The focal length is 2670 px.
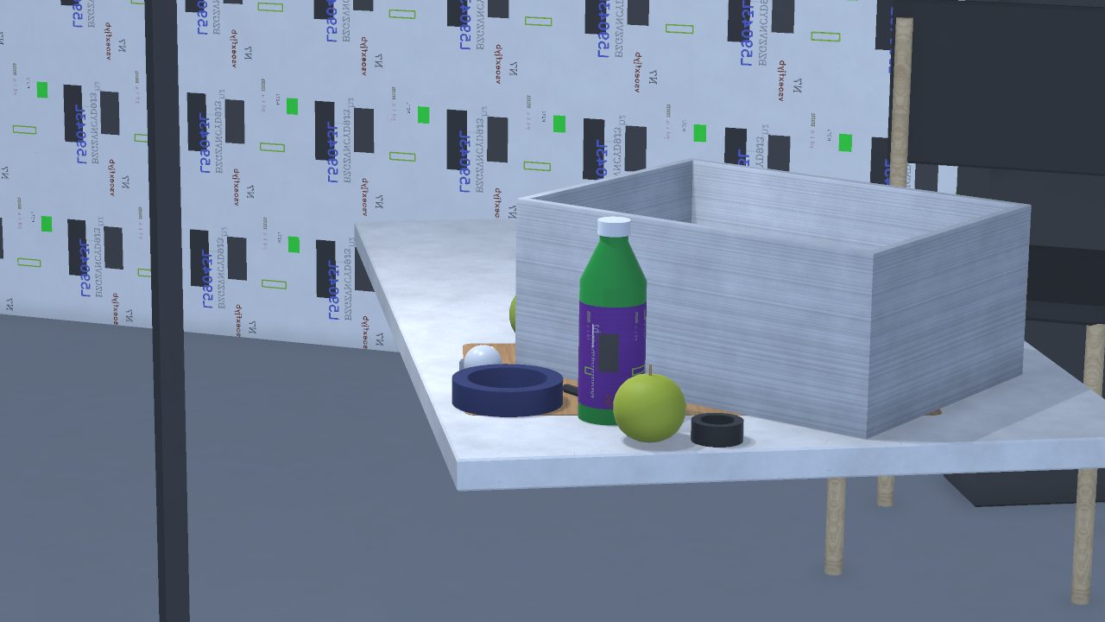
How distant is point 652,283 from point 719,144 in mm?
2674

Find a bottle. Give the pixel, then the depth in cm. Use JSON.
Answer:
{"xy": [609, 321], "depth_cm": 241.2}

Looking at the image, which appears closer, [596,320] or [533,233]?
[596,320]

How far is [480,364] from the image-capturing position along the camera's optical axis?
2.556 metres

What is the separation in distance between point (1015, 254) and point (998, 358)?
102mm

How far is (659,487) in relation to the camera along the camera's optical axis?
4.575 m

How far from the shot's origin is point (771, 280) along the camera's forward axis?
243.1cm

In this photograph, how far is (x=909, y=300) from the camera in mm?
2425

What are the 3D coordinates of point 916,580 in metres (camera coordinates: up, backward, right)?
(-0.415, -4.112, 0.560)

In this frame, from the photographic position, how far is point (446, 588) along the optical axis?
4.052m

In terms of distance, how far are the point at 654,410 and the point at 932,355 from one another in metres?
0.295

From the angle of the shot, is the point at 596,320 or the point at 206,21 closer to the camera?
the point at 596,320

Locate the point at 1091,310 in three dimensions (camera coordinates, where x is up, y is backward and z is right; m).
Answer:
(0.001, -3.908, 0.789)

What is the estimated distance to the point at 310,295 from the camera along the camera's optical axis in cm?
551.8

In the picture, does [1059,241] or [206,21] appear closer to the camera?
[1059,241]

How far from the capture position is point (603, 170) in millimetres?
5250

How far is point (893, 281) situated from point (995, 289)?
20.1 centimetres

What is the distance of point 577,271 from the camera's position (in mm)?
2565
